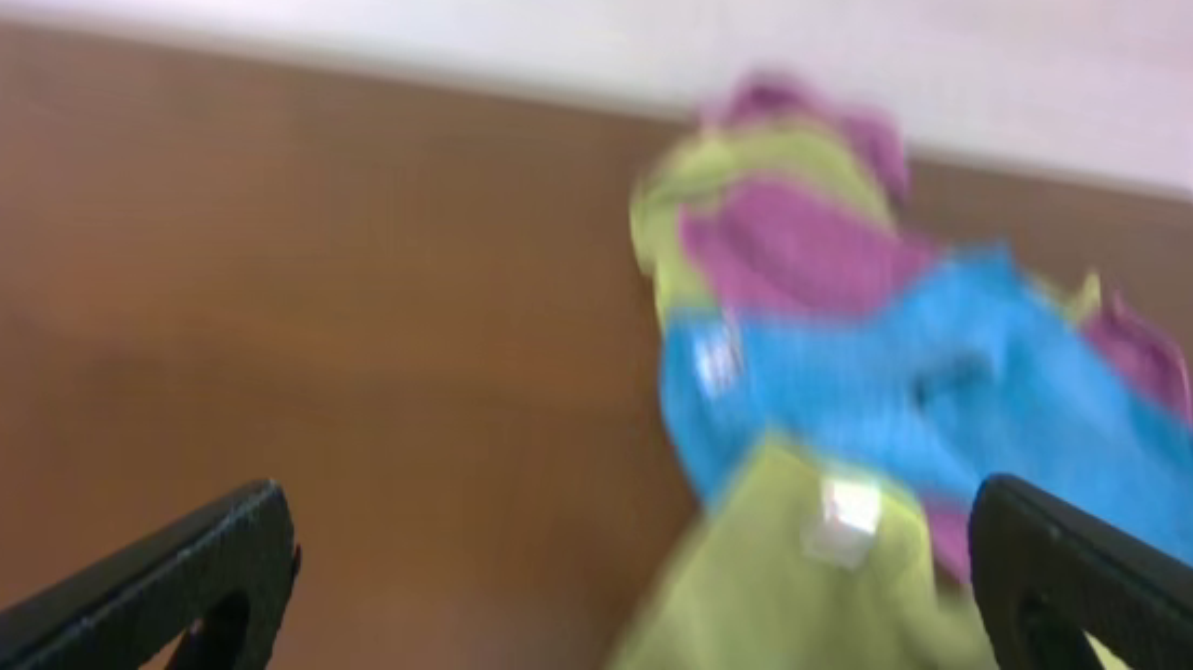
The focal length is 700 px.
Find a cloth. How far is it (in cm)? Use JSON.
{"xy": [956, 390], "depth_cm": 34.4}
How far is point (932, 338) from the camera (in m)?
0.362
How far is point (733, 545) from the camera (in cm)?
28.6
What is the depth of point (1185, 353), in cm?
45.3
